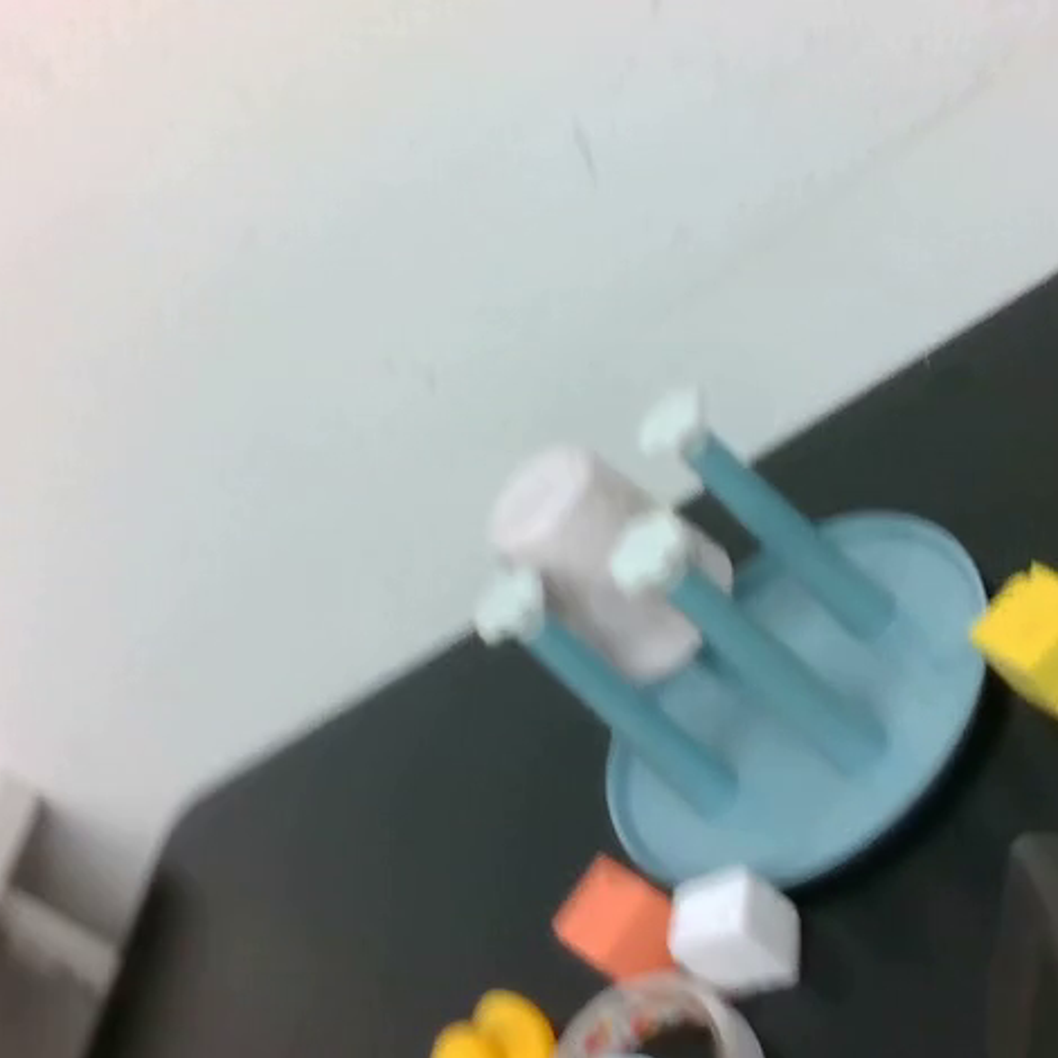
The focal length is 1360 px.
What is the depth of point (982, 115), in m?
0.489
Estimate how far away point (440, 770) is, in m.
0.603
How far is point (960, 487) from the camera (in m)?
0.477
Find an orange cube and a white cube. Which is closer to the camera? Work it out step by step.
Orange cube: at (611, 921), depth ≈ 43.2 cm
White cube: at (730, 928), depth ≈ 39.1 cm
Compare the depths: 39.1 < 43.2
Closer to the camera: white cube
